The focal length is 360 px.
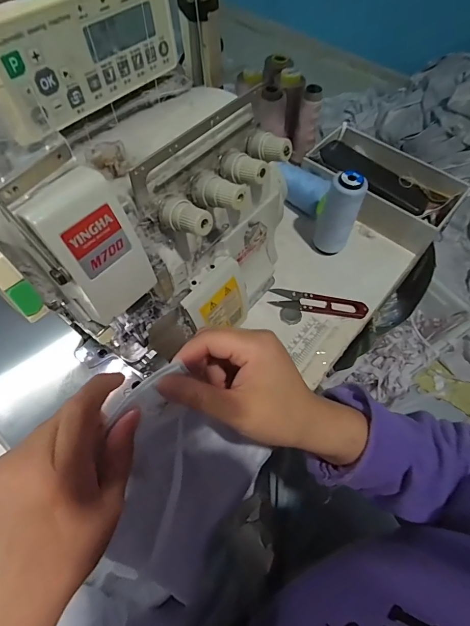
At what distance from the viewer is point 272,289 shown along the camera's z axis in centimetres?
45.7

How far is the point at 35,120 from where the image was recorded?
9.38 inches

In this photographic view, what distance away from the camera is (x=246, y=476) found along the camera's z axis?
0.34 m

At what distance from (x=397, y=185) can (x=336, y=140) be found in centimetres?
11.6

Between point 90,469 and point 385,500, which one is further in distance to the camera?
point 385,500

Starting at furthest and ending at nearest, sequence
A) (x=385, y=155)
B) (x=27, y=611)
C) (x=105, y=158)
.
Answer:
(x=385, y=155)
(x=105, y=158)
(x=27, y=611)

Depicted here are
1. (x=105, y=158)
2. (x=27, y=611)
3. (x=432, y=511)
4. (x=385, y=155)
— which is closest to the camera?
(x=27, y=611)

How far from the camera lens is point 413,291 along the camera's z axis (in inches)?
22.58

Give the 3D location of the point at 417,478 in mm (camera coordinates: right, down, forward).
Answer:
(153, 139, 303)

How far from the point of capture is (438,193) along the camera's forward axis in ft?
1.68

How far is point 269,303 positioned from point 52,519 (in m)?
0.32

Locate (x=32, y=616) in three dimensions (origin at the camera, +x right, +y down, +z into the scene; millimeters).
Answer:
(-104, 157, 186)

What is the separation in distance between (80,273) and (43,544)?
0.14 metres

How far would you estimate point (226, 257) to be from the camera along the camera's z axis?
0.34 m

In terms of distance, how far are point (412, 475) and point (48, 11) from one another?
41.8 cm

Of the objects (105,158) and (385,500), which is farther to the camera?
(385,500)

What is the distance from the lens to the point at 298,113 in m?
0.52

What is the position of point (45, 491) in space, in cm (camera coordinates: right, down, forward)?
(-10.0, 9.4, 19.0)

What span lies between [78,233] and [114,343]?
101mm

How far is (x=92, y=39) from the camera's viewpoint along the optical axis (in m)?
0.24

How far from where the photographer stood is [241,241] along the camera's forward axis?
36.0cm

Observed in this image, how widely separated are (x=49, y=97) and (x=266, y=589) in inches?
23.39

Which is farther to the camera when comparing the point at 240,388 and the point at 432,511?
the point at 432,511
